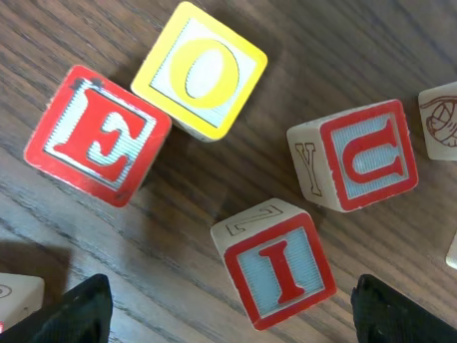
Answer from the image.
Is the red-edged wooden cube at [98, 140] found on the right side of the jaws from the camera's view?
no

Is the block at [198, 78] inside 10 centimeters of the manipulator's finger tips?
yes

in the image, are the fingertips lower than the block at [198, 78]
yes

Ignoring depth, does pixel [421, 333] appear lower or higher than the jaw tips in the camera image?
lower

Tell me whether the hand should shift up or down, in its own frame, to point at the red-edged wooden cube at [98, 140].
up

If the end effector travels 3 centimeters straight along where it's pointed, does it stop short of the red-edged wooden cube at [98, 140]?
no

